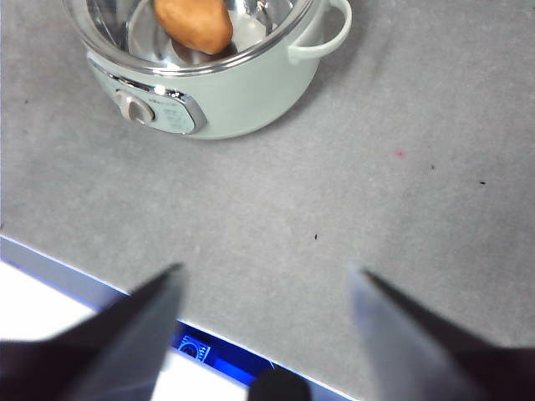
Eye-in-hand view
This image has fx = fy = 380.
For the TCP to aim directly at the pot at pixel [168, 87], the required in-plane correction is 8.9 cm left and 4.5 cm up.
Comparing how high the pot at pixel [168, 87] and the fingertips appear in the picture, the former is higher.
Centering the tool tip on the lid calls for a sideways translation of 16.4 cm left.
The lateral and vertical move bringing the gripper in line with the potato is 7.1 cm left and 9.7 cm up.
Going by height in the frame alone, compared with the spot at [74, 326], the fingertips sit higher.
